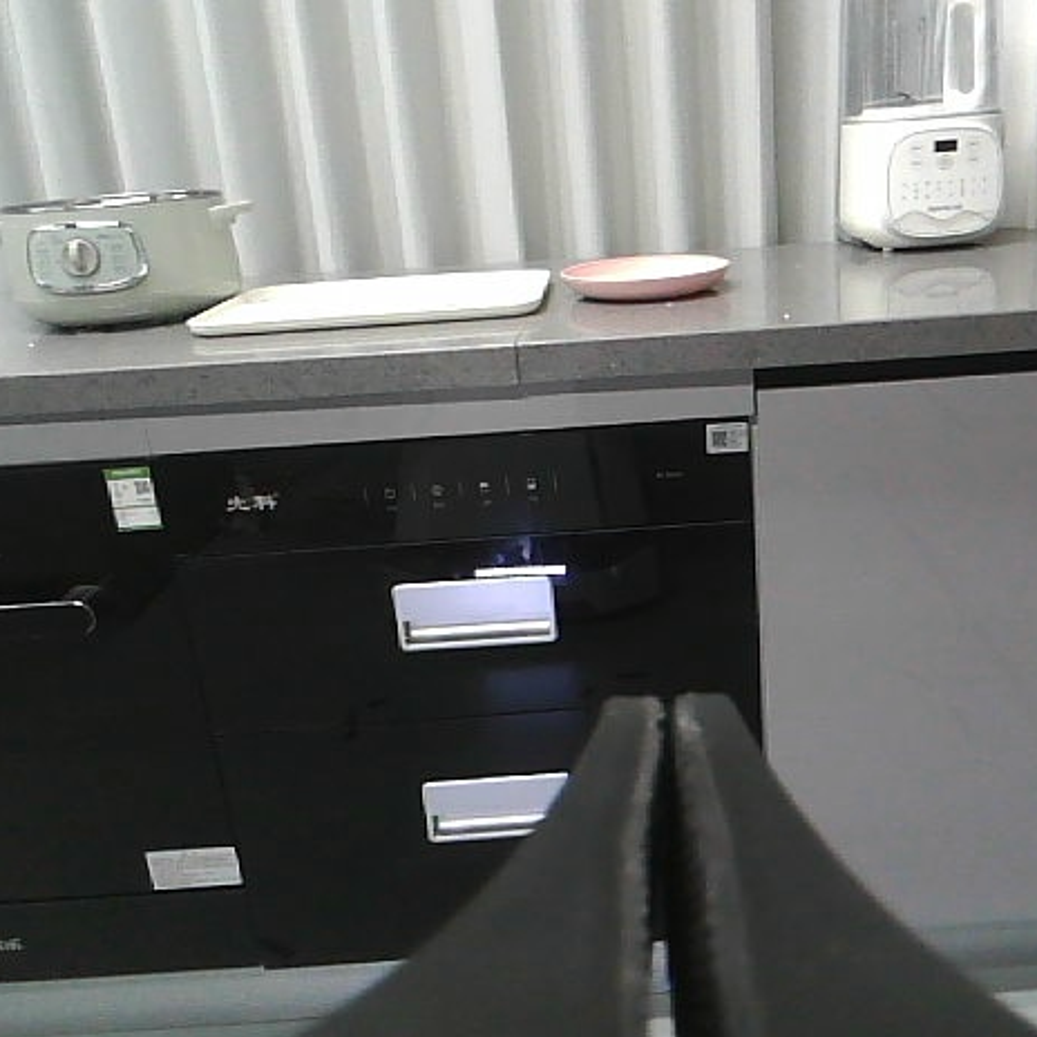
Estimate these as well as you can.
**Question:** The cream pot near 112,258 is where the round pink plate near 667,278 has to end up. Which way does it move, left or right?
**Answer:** Left

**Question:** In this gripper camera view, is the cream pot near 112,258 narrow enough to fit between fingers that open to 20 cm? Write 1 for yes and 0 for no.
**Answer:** 1

